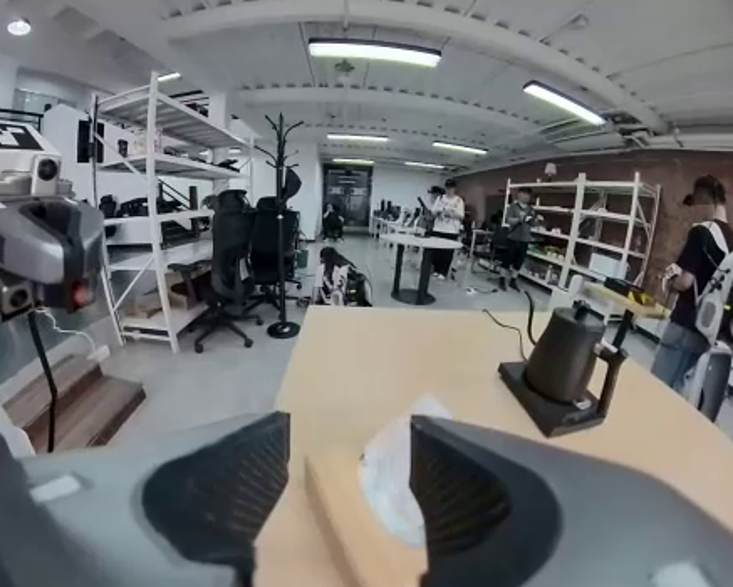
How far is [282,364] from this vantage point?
5.552 ft

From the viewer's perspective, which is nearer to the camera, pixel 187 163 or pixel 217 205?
pixel 217 205

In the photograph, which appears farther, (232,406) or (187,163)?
(187,163)

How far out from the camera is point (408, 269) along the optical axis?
4.524 metres

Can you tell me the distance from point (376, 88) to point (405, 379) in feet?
13.573

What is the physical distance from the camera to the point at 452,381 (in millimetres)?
503

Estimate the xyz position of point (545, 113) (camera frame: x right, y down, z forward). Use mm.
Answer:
(2877, -2803, 3040)

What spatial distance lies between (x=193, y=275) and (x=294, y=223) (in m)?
1.088

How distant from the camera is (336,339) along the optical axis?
2.075 feet

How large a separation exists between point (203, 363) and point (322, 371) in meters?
1.532

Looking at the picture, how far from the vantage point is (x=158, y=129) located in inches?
46.66

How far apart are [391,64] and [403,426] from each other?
3689 millimetres

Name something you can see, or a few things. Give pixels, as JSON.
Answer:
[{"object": "box", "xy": [348, 539]}]

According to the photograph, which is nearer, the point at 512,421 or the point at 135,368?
the point at 512,421

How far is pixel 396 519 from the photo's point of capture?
17.7 centimetres

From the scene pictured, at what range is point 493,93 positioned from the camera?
284.5 cm

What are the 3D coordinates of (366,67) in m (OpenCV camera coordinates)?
(0.048, -2.854, 2.565)

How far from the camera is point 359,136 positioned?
4.454 m
